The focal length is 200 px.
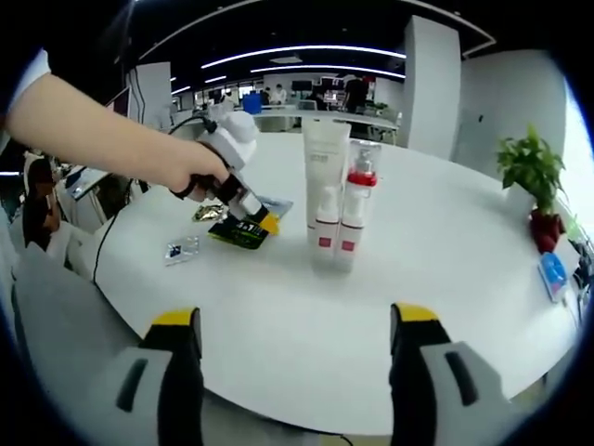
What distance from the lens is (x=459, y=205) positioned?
422 mm

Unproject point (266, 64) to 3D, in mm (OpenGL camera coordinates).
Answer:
(-818, 4545, -4231)

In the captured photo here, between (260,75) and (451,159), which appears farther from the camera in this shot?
(260,75)

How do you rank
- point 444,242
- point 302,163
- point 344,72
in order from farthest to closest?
point 344,72
point 302,163
point 444,242

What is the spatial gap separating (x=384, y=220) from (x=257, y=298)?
282 mm

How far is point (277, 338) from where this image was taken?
18.5 centimetres

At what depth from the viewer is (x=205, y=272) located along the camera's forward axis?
0.261m

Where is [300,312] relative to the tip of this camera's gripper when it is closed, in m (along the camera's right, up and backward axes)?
(-0.005, -0.052, -0.086)

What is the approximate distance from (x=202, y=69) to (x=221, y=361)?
625.1cm

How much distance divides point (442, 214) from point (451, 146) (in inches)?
101.12

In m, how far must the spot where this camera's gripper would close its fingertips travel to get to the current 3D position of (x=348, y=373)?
0.110

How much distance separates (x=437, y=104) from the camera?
5.419 ft

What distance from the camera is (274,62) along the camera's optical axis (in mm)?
4169

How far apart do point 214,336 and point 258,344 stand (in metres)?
0.052

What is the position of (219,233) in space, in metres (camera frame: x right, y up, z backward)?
(-0.136, -0.021, -0.332)

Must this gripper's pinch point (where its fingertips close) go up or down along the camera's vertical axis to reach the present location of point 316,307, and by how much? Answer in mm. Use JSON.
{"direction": "down", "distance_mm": 48}

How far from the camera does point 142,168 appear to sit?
0.500ft

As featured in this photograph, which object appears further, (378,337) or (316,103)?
(316,103)

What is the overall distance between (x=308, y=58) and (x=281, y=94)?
1.390 m

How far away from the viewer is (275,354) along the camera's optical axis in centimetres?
17.0

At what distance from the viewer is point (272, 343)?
18.0 cm

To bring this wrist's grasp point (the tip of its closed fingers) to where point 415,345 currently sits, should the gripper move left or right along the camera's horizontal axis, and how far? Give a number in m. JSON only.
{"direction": "right", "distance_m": 0.039}

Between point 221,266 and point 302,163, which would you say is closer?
point 221,266

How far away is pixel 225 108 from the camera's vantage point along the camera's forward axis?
8.566ft

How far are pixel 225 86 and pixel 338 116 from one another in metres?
4.179

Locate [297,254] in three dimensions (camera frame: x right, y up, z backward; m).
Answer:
(0.003, -0.049, -0.294)

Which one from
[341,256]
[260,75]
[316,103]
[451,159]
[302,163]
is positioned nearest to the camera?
[341,256]
